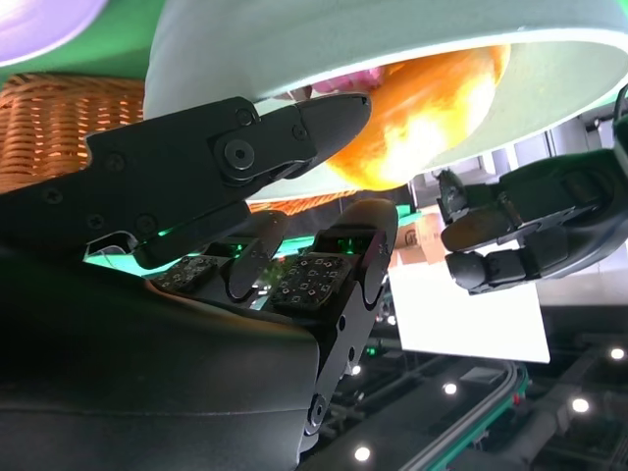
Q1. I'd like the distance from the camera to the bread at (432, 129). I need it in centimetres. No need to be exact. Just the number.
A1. 15

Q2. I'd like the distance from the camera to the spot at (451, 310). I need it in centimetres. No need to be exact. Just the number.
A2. 256

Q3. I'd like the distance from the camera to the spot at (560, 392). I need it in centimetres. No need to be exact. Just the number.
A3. 378

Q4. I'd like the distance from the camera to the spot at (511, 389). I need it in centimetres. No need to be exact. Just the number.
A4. 386

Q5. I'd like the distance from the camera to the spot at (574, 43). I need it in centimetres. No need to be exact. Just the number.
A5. 16

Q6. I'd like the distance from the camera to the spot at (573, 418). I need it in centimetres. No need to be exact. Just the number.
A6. 357

